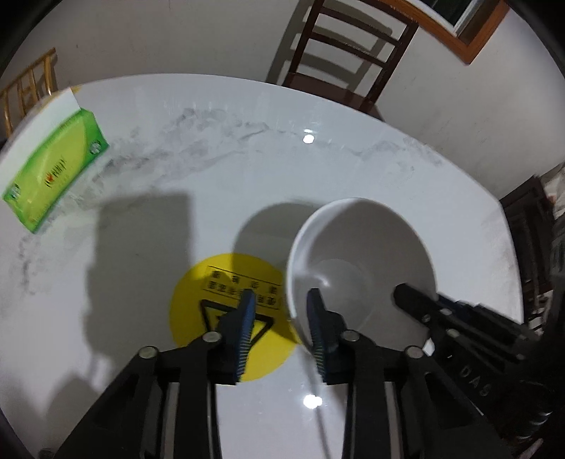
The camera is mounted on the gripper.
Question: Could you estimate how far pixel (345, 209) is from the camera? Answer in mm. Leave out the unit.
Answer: 135

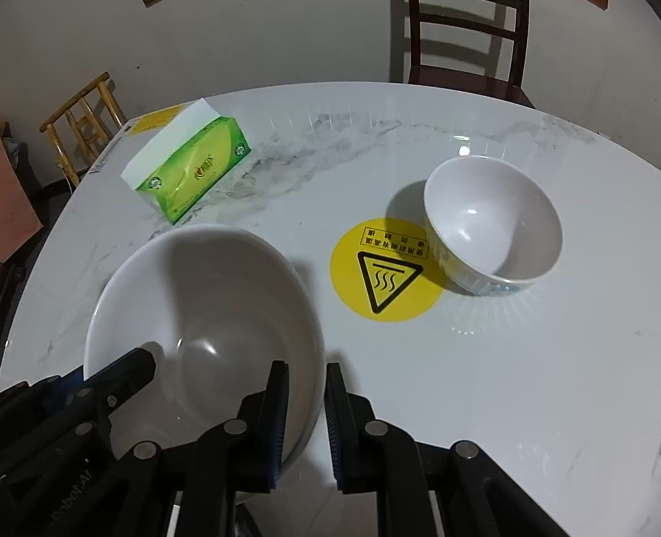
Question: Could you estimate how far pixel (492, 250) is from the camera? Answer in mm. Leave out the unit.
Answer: 238

